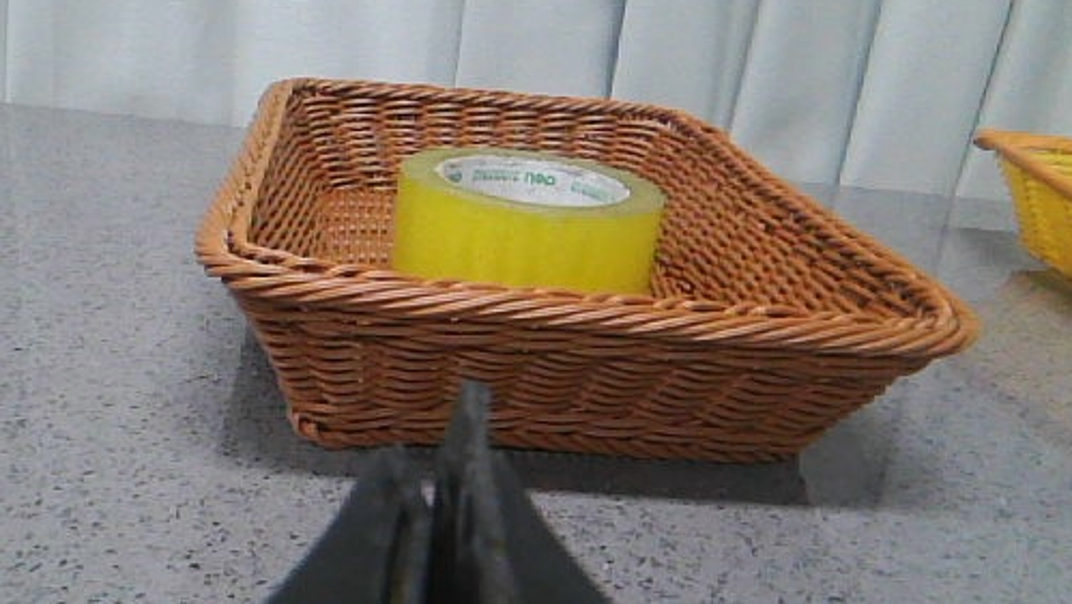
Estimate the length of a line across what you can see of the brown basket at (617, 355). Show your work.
Actual size: about 23.9 cm
Opposite edges: (197, 259), (943, 284)
Size in pixels = sqrt((943 - 197)^2 + (284 - 259)^2) = 746 px
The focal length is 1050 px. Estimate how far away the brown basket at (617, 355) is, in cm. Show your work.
Depth = focal length * actual size / size in pixels = 1050 * 23.9 / 746 = 33.6 cm
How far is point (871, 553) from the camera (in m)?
0.315
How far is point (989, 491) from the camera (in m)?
0.362
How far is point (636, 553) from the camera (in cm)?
30.2
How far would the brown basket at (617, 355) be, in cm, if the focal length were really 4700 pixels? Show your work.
Depth = focal length * actual size / size in pixels = 4700 * 23.9 / 746 = 150.6 cm
